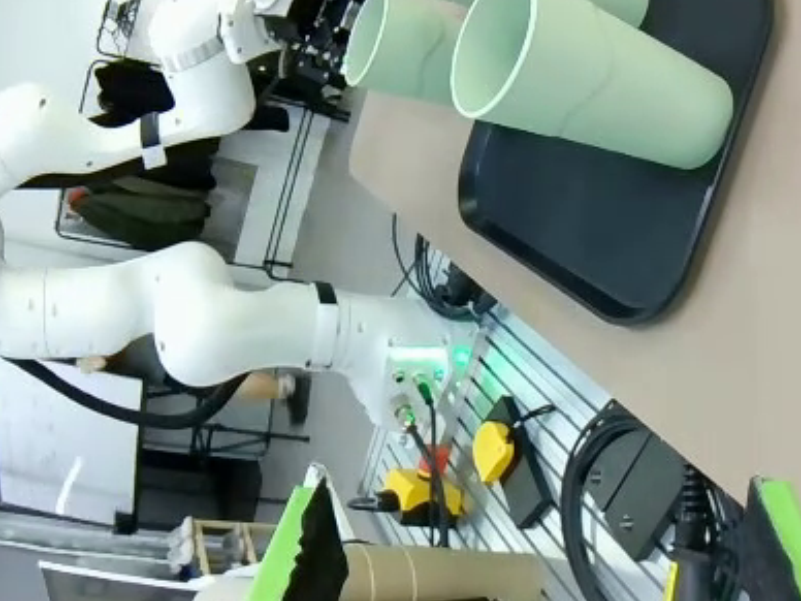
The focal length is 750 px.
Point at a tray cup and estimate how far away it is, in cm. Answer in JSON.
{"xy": [548, 65], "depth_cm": 35.1}
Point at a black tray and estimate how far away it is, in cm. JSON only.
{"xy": [603, 224], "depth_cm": 52.4}
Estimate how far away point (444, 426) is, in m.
0.865
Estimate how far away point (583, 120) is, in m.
0.386
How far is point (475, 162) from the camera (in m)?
0.687
